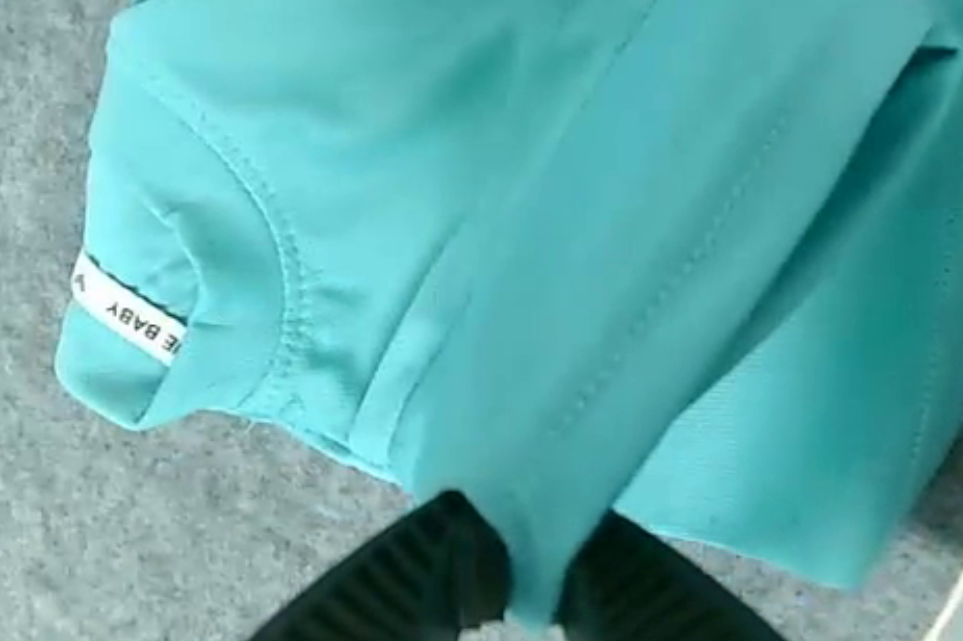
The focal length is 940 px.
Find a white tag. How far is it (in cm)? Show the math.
Location: (123, 311)
Edges: (73, 274), (178, 349)
Size in pixels = √((178 - 73)² + (349 - 274)²) = 129 px
Actual size ≈ 2.8 cm
Depth = focal length × actual size / size in pixels = 940 × 2.8 / 129 = 20.4 cm
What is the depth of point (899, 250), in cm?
16.8
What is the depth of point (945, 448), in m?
0.184
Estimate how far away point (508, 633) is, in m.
0.241
